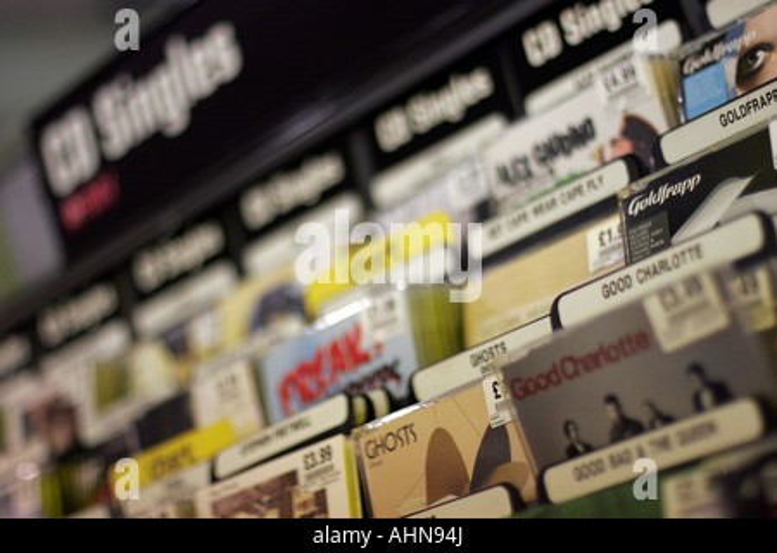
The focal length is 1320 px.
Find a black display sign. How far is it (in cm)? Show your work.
Pixel: (441, 108)
Endpoints: (370, 149), (503, 71)
Size in the image = √((503 − 370)² + (149 − 71)²) = 154 px
Actual size ≈ 13.3 cm
Distance from the camera = focal length × actual size / size in the image = 1320 × 13.3 / 154 = 114.0 cm
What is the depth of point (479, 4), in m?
1.06
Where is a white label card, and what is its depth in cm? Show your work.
Pixel: (656, 450)
Endpoints: (546, 488), (762, 415)
Size in the image = √((762 − 546)² + (488 − 415)²) = 228 px
Actual size ≈ 11.2 cm
Distance from the camera = focal length × actual size / size in the image = 1320 × 11.2 / 228 = 64.8 cm
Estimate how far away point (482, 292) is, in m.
0.85
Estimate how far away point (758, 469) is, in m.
0.62
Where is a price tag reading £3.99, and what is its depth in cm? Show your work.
Pixel: (686, 311)
Endpoints: (653, 327), (720, 296)
Size in the image = √((720 − 653)² + (327 − 296)²) = 74 px
Actual size ≈ 3.6 cm
Distance from the camera = focal length × actual size / size in the image = 1320 × 3.6 / 74 = 64.2 cm
